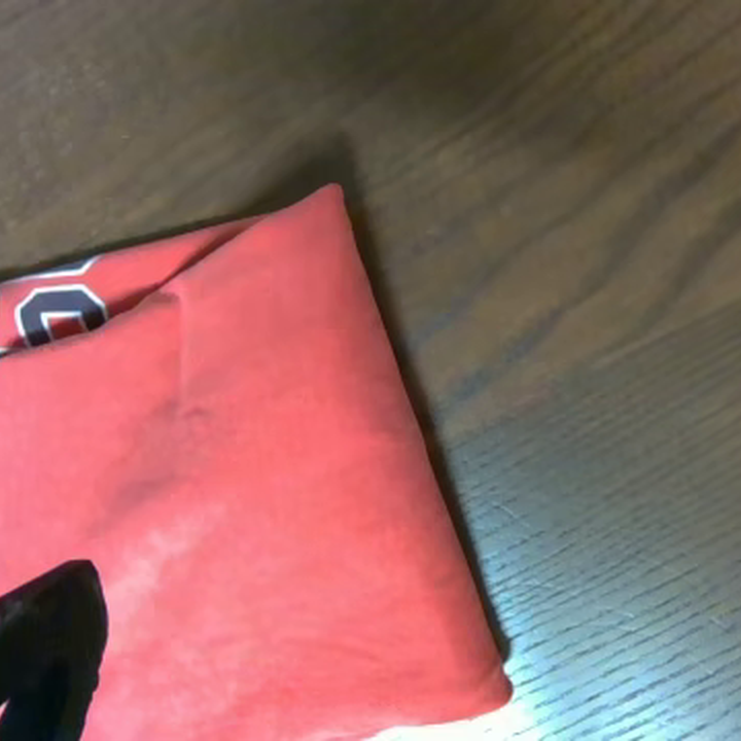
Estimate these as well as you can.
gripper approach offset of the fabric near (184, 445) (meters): 0.10
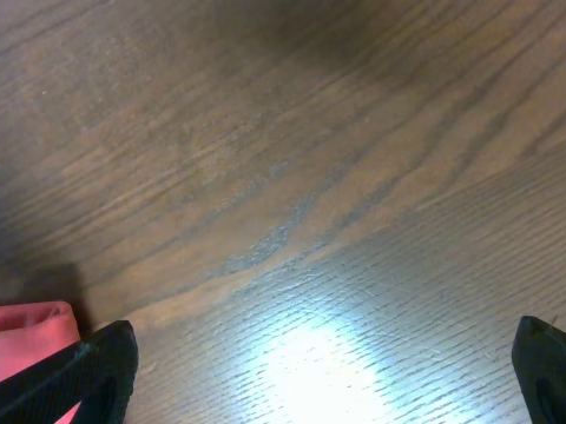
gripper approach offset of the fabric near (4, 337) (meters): 0.09
